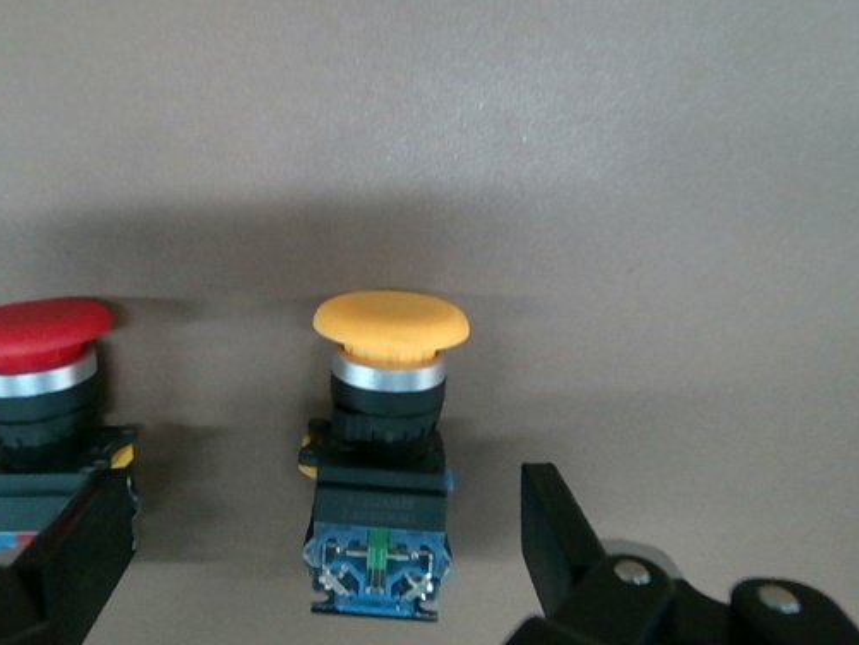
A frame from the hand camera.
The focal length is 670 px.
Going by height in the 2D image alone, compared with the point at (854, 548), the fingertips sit higher.
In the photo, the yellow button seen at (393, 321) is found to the right of the gripper.
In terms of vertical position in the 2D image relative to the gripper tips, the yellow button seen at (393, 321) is further up.
